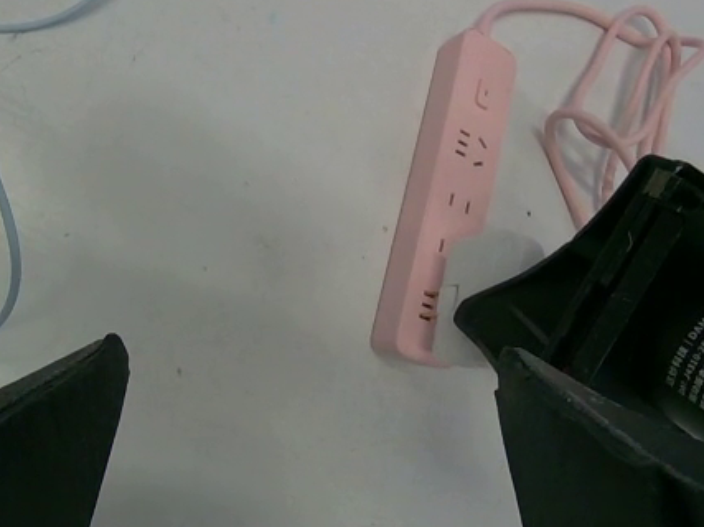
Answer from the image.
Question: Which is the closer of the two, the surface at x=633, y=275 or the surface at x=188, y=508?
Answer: the surface at x=633, y=275

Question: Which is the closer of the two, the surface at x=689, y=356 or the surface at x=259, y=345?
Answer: the surface at x=689, y=356

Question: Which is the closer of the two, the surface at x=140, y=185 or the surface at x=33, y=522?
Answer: the surface at x=33, y=522

